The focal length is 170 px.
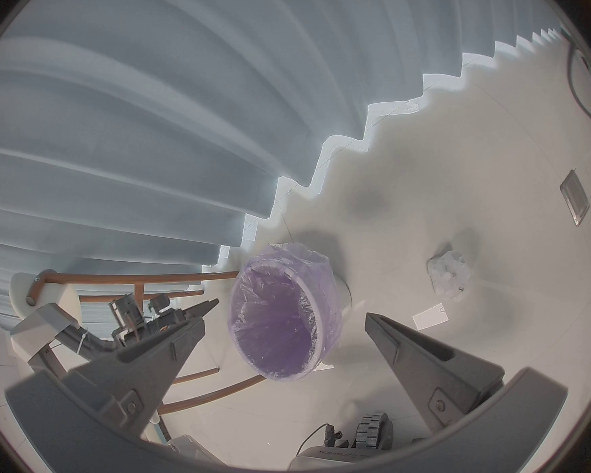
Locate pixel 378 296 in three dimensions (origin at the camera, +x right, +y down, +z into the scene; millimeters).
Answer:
(212, 151, 411)

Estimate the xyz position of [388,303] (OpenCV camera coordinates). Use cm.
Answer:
(23.4, 16.7, 39.4)

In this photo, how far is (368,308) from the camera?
420mm

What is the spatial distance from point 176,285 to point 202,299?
17.9 centimetres

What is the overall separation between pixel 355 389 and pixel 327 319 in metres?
0.36

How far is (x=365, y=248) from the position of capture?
449mm

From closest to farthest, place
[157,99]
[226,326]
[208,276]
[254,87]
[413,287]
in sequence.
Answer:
[157,99], [254,87], [413,287], [208,276], [226,326]

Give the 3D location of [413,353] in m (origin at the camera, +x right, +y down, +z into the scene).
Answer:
(0.049, 0.047, 0.055)

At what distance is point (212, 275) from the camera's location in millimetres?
617

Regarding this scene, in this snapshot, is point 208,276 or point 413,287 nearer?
point 413,287

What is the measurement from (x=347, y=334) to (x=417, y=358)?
454mm

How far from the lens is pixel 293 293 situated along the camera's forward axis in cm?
40.8

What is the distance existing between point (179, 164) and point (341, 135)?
47.6cm

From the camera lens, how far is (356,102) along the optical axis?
36.3cm

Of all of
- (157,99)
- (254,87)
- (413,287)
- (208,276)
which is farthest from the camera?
(208,276)

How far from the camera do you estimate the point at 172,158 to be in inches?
12.31

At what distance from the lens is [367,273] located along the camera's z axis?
0.44 m

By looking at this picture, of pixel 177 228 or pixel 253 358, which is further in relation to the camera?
pixel 177 228

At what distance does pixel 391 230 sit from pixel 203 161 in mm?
503

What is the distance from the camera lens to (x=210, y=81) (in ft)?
0.70

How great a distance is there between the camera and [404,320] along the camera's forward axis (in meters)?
0.36

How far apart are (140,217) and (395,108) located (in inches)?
32.28

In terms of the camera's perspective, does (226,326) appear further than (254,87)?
Yes
